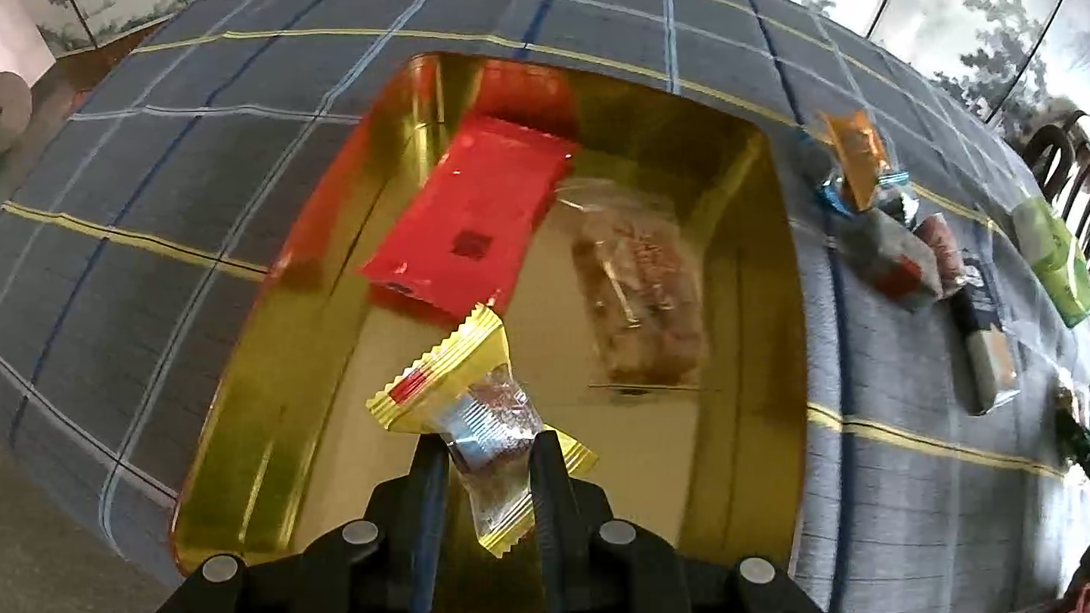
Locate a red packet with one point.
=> [473, 225]
